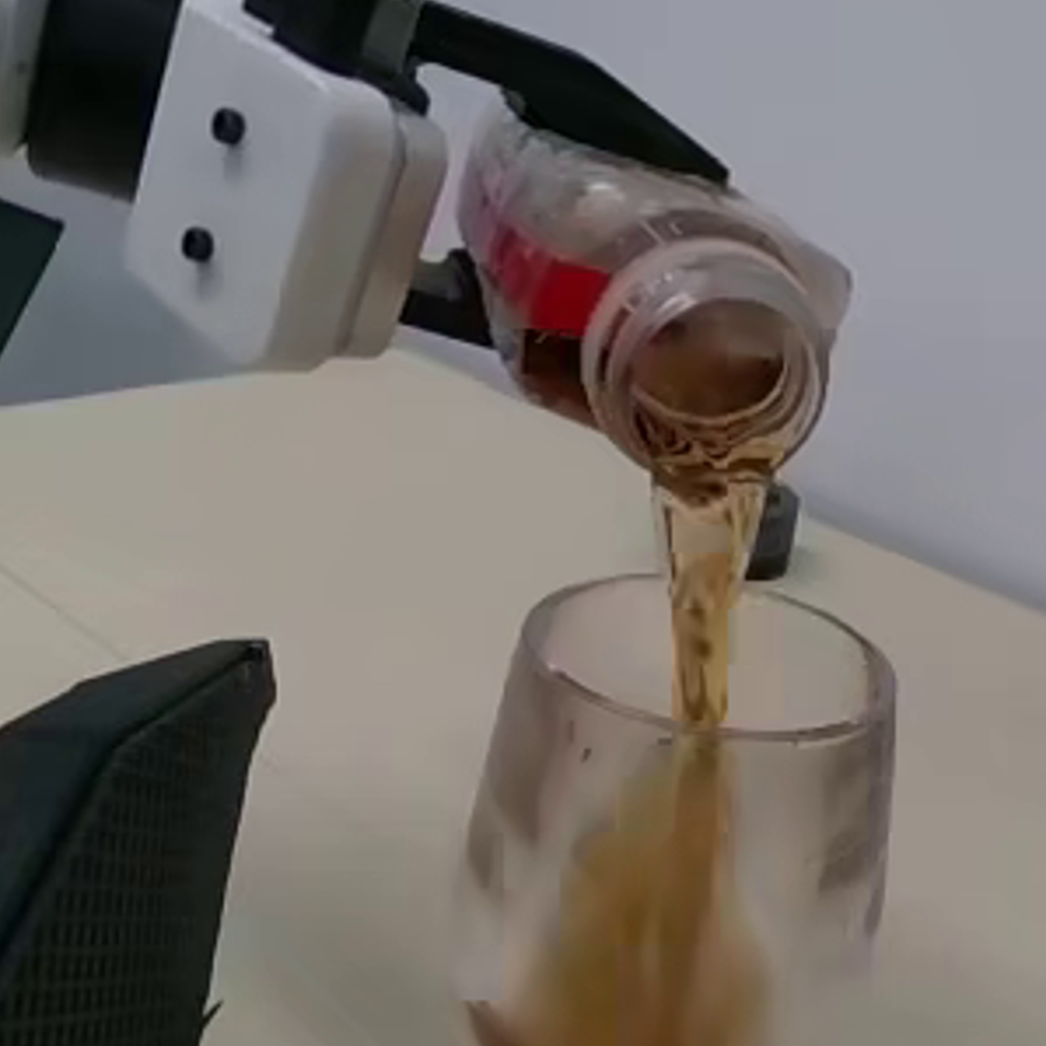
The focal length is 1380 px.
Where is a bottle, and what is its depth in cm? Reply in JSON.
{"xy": [666, 309], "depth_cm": 19.8}
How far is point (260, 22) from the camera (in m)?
0.203
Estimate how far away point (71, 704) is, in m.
0.082
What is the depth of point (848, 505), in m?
0.720
